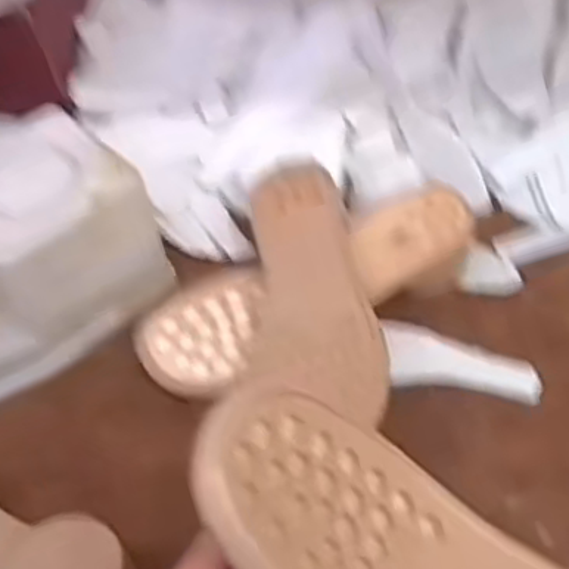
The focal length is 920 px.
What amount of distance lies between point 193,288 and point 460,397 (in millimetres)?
213

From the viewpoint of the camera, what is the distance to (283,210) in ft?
2.206

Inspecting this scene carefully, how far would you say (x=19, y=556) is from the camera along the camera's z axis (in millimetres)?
524

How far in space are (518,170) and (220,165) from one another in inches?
9.20

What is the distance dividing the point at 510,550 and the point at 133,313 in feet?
1.171

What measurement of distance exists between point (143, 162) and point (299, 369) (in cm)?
22.6

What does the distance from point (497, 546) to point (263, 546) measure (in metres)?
0.125

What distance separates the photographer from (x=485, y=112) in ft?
2.419

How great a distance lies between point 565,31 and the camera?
2.466 ft

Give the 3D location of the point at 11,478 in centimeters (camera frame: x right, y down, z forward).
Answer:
(-17.8, 12.7, 60.6)

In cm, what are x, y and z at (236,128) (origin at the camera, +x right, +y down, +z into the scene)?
(-3.8, -12.4, 74.8)

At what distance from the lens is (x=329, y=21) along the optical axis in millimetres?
768

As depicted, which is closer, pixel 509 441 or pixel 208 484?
pixel 208 484

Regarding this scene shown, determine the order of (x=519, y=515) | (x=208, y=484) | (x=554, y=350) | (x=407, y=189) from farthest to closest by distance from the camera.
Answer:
(x=407, y=189) → (x=554, y=350) → (x=519, y=515) → (x=208, y=484)

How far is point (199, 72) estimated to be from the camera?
76.0 cm

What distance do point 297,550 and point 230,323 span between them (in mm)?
332

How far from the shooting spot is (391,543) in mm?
374

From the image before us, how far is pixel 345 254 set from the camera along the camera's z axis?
64.8 cm

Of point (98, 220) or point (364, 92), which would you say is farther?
point (364, 92)

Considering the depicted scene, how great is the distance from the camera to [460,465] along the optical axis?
58.2 cm

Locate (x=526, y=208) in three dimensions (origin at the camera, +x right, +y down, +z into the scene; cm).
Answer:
(18.8, -5.9, 70.8)

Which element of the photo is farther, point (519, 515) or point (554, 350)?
point (554, 350)

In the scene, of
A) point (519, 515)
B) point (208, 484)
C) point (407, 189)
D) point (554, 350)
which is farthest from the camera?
point (407, 189)
